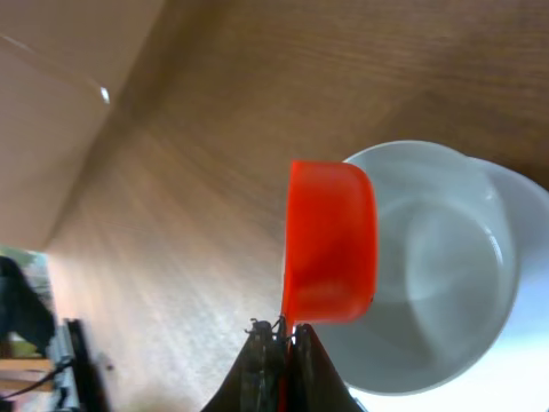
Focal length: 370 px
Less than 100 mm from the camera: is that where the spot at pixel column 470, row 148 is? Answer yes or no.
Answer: No.
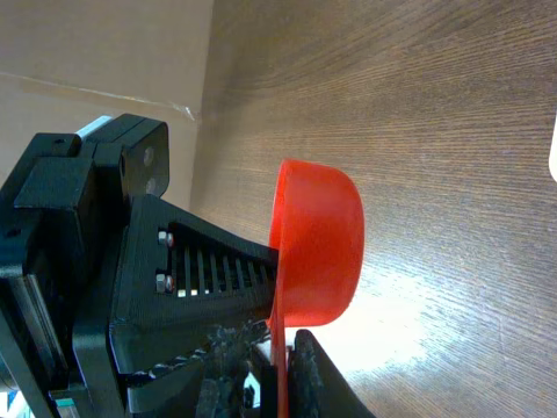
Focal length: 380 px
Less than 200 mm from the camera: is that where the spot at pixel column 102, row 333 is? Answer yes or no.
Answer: Yes.
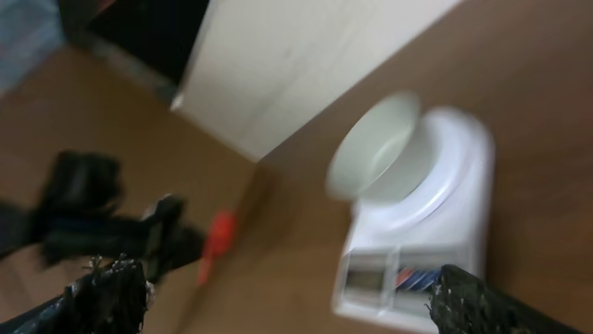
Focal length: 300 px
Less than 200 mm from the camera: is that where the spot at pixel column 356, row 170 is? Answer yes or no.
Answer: No.
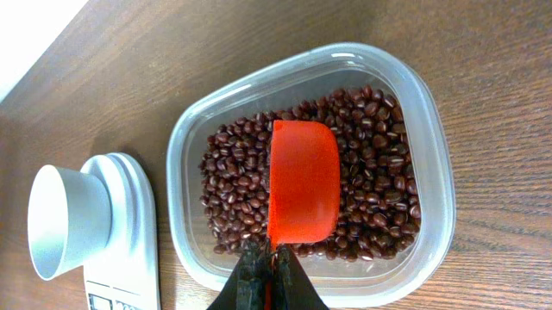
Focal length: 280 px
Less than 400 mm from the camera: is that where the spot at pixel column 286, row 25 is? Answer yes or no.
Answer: Yes.
